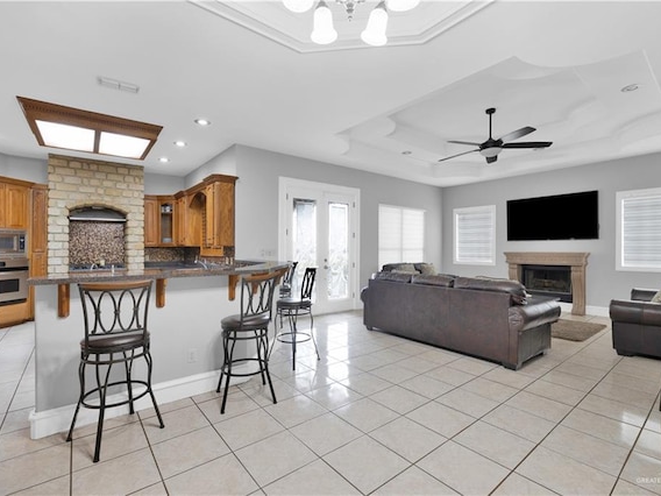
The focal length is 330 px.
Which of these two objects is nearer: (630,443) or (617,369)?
(630,443)

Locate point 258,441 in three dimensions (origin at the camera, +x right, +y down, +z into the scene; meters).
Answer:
(-0.47, 1.27, 2.19)

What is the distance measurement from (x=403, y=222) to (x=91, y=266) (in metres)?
6.40

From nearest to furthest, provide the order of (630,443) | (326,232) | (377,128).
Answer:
1. (630,443)
2. (377,128)
3. (326,232)

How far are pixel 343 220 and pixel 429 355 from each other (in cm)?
327

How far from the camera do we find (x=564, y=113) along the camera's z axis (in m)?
4.76

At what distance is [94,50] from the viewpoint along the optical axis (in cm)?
265

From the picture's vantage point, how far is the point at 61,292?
2319mm

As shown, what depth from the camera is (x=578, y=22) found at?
2.31 meters

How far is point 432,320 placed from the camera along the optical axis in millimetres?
4156

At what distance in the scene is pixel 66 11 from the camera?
2.21 meters

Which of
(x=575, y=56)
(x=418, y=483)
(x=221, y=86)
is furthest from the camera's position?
(x=221, y=86)

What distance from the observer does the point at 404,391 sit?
294 centimetres

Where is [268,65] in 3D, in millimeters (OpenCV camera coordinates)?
(-542, -1588, 2912)

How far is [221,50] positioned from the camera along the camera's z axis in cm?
269

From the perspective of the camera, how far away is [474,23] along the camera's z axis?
233 cm

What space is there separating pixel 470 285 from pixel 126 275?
132 inches

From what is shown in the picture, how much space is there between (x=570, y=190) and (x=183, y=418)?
7443 millimetres

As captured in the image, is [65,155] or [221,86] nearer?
[221,86]

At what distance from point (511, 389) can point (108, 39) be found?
4.36 metres

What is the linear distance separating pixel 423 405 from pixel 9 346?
5.11m

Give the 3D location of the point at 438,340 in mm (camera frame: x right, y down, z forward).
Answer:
(1325, 1138, 4109)

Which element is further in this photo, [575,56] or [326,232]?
[326,232]
